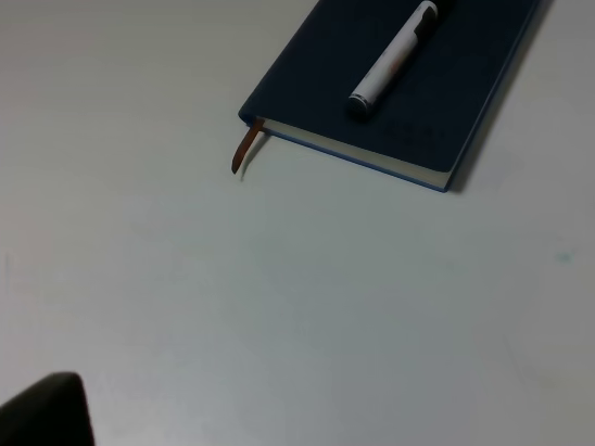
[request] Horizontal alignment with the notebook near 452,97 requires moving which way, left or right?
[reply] right
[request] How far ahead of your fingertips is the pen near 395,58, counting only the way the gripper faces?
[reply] roughly 13.8 inches
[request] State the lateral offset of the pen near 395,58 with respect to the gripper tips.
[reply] right 1.5 inches
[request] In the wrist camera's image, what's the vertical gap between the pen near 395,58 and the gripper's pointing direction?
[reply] up 0.9 inches
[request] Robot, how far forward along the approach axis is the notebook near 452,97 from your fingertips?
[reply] roughly 13.3 inches
